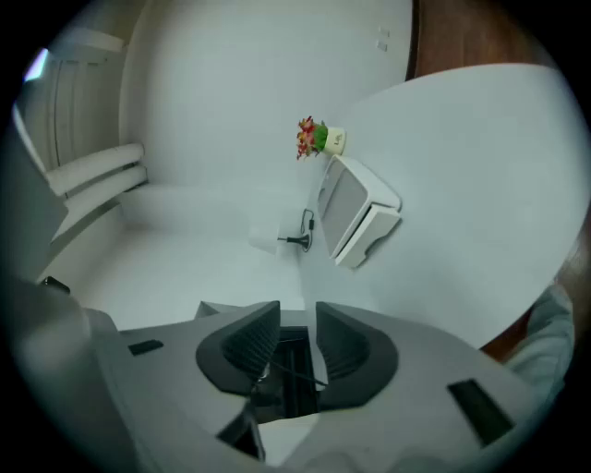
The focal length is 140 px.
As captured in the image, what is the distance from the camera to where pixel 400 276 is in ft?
0.732

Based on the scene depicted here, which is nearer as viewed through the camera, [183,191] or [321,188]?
[321,188]

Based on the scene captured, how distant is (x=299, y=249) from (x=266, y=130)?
96.9 cm

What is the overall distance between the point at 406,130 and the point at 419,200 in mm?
155

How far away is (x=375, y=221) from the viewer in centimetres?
23.4

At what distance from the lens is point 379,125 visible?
0.280m

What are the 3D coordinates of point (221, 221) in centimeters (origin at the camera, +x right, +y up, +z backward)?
(-62.4, 10.5, -107.0)

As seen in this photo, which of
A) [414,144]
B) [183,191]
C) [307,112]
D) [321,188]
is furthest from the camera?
[183,191]

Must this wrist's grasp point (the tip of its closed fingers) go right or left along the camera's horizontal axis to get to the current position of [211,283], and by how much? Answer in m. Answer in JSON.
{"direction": "left", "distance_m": 0.544}

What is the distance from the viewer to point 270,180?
3.686 feet

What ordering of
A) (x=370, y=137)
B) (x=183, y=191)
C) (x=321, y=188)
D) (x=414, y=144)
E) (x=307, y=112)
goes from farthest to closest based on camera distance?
(x=183, y=191)
(x=307, y=112)
(x=321, y=188)
(x=370, y=137)
(x=414, y=144)

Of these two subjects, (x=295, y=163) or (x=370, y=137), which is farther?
(x=295, y=163)

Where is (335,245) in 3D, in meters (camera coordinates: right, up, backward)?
(0.096, -0.028, -0.332)

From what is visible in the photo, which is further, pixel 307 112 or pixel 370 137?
pixel 307 112

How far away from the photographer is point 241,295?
77.5 cm

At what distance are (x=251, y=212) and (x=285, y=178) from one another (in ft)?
1.312

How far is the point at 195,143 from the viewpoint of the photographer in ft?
2.851

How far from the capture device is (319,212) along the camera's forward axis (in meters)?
0.478

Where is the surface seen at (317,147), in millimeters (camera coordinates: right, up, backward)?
(86, 357, -515)

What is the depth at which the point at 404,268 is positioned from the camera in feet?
0.708

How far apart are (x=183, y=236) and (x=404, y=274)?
60.88 inches

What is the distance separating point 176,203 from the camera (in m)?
0.950

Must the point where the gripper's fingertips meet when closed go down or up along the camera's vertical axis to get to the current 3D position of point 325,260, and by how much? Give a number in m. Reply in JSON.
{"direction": "down", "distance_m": 0.062}

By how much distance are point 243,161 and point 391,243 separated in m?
1.161

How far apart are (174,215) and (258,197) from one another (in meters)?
0.783

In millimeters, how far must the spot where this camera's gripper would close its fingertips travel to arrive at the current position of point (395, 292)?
244

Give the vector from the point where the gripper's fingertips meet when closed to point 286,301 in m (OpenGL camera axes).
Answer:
(-0.051, -0.359, -0.686)
